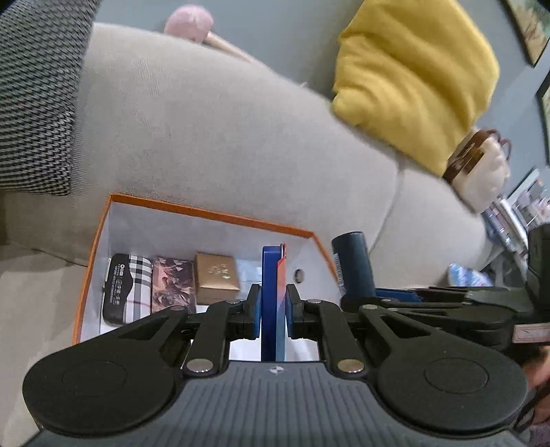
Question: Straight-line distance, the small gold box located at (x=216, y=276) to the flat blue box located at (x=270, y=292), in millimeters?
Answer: 214 millimeters.

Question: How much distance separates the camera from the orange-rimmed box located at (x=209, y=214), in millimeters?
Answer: 315 millimeters.

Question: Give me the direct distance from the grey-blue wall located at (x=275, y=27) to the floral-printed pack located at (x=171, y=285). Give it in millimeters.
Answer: 456 millimeters.

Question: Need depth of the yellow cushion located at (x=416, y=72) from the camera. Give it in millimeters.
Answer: 352 millimeters.

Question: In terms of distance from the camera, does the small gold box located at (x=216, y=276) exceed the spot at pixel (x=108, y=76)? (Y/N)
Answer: Y.

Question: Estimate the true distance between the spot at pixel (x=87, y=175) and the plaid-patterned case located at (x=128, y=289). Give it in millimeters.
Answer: 147 millimeters.

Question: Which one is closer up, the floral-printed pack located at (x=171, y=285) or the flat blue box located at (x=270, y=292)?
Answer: The flat blue box.

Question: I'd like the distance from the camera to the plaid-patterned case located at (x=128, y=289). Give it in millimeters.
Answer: 272 millimeters.

